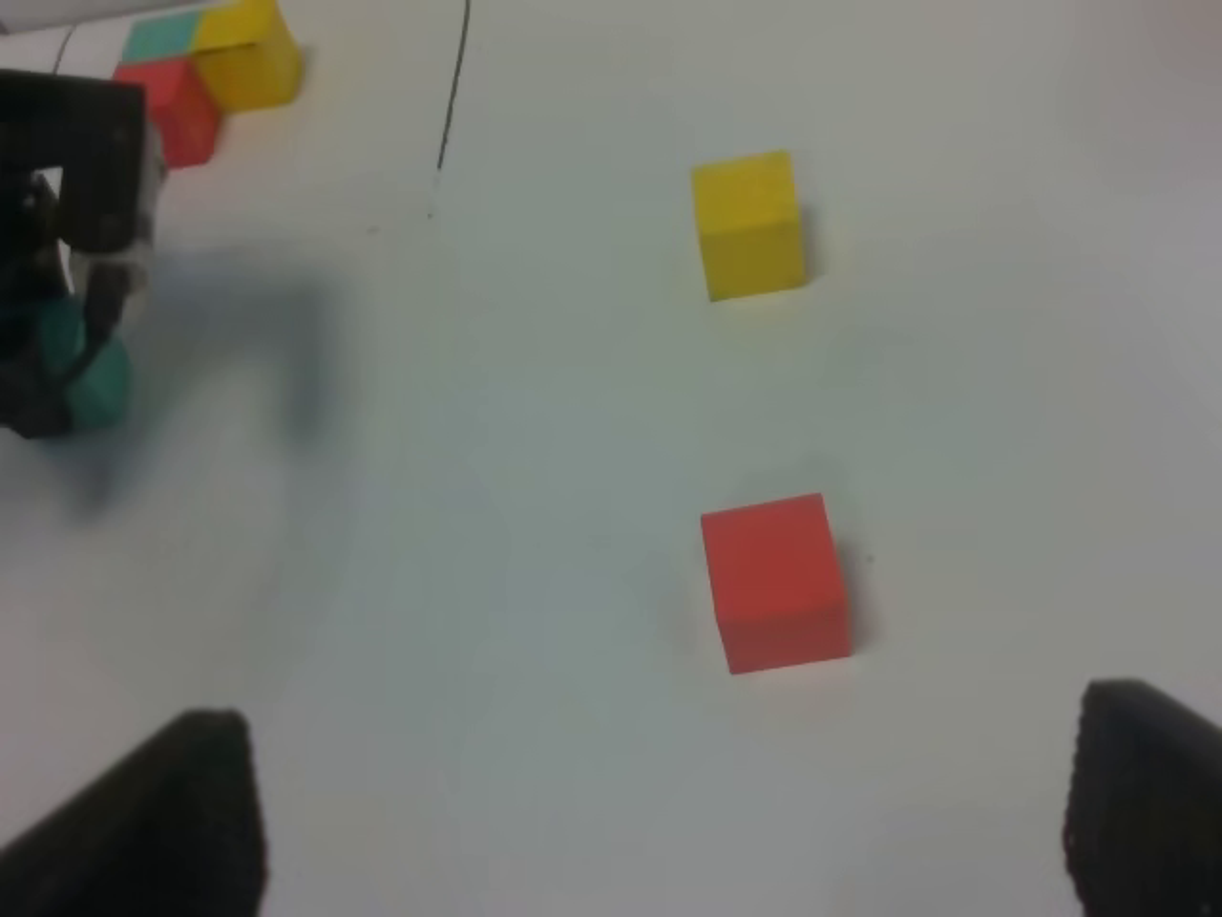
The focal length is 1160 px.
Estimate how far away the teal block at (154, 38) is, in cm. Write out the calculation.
True size ≈ 3.7 cm
Edge pixels: (126, 43), (194, 33)
Size in pixels = √((194 − 126)² + (43 − 33)²) = 69 px
Distance = focal length × true size / size in pixels = 1160 × 3.7 / 69 = 62.2 cm
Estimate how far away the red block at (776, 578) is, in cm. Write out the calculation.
True size ≈ 5.3 cm
Edge pixels: (764, 504), (791, 664)
Size in pixels = √((791 − 764)² + (664 − 504)²) = 162 px
Distance = focal length × true size / size in pixels = 1160 × 5.3 / 162 = 38.0 cm
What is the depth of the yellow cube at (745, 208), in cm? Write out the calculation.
True size ≈ 5.5 cm
Edge pixels: (737, 158), (761, 294)
Size in pixels = √((761 − 737)² + (294 − 158)²) = 138 px
Distance = focal length × true size / size in pixels = 1160 × 5.5 / 138 = 46.2 cm
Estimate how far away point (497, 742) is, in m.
0.383
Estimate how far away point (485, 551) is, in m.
0.430
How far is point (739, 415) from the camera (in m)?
0.452
